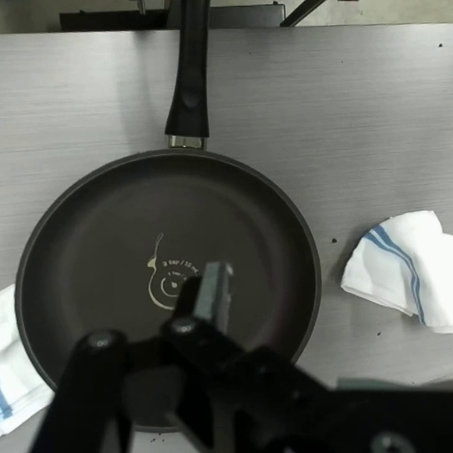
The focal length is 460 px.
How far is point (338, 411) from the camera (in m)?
0.082
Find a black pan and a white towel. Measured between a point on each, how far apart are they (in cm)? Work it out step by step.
Black pan: pixel (173, 209), depth ≈ 51.5 cm
White towel: pixel (411, 263), depth ≈ 55.8 cm
Offset in the image plane ≈ 28.6 cm
Depth offset = 55.8 − 51.5 = 4.3 cm
Total distance = √(offset in the image plane² + depth offset²) = √(28.6² + 4.3²) = 28.9 cm
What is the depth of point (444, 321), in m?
0.550
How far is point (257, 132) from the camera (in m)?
0.522
